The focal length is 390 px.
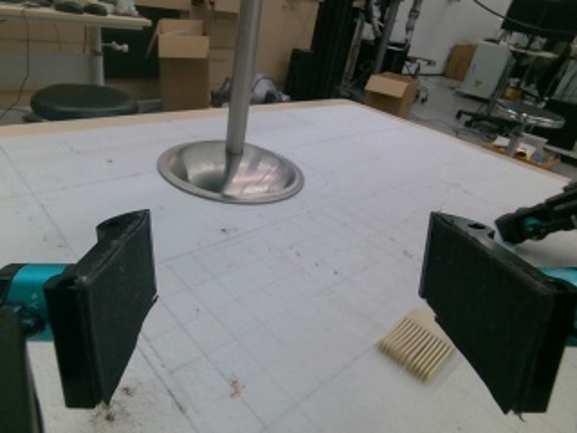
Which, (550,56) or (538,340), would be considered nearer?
(538,340)

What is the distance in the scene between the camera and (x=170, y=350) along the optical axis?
7.69 inches

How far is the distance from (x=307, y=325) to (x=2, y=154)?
0.323 metres

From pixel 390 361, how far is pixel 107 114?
115.0 cm

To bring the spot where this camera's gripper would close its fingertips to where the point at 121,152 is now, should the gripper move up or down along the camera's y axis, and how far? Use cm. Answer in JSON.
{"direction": "up", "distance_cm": 7.4}

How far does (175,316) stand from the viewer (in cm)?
21.6

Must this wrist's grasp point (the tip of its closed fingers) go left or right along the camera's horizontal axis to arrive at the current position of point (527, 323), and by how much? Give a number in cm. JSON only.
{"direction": "right", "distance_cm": 4.2}

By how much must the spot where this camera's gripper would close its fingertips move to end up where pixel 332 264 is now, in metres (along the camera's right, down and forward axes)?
(0.033, 0.027, 0.175)

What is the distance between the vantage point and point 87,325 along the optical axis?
0.213 ft

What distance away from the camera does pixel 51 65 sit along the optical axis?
1.732m

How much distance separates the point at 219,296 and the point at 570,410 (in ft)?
0.645

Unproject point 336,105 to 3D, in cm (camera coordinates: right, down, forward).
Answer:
(8.5, -20.3, 72.8)

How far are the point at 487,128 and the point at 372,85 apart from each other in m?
1.108

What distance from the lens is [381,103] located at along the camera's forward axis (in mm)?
3011

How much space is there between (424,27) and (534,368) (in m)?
5.023

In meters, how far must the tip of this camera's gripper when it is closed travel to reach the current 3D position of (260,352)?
0.114

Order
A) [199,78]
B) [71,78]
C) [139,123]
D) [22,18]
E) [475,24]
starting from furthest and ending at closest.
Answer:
[475,24]
[199,78]
[71,78]
[22,18]
[139,123]

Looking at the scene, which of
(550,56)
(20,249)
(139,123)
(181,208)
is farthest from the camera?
(550,56)

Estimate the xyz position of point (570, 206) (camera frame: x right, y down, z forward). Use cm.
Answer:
(22.4, -0.8, 33.3)

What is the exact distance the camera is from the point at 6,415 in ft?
0.139

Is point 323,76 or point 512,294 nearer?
point 512,294

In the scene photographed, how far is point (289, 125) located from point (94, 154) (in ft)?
0.941

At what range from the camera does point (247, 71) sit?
1.153ft

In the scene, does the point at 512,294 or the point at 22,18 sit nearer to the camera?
the point at 512,294

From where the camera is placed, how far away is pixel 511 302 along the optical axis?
7.5 centimetres

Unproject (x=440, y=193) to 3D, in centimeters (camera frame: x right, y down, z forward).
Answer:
(16.5, -2.5, 44.6)

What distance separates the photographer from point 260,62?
319.8 centimetres
